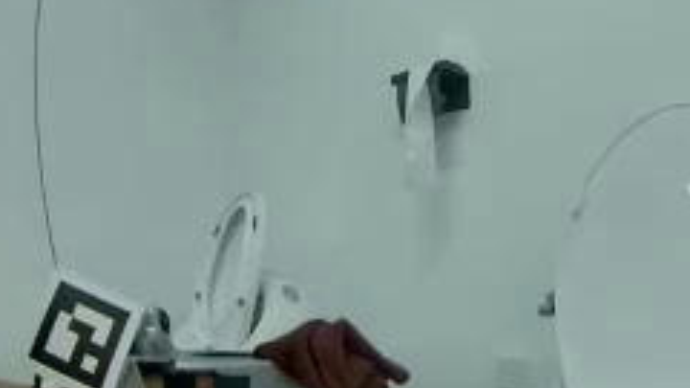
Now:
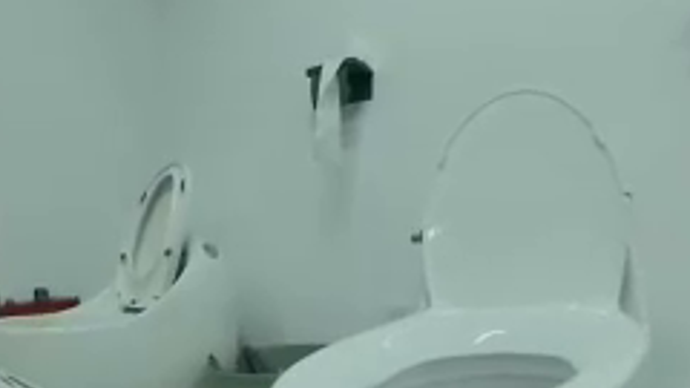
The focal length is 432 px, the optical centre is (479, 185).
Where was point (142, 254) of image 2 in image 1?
[217, 295]
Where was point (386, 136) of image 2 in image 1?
[495, 160]
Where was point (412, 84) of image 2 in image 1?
[524, 93]
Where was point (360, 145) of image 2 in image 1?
[461, 164]
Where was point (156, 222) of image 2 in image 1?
[230, 261]
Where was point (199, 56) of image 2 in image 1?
[275, 69]
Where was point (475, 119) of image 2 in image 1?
[626, 147]
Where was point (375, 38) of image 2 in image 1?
[468, 36]
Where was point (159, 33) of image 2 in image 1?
[233, 47]
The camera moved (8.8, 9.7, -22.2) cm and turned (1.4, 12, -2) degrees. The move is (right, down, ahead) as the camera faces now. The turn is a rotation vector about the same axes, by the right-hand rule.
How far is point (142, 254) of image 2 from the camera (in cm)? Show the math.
Match in image 1: (217, 295)
Lens distortion: too large to triangulate
Depth ≈ 108.2 cm
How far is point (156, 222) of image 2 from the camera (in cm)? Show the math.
Match in image 1: (230, 261)
Lens distortion: too large to triangulate
Depth ≈ 111.0 cm
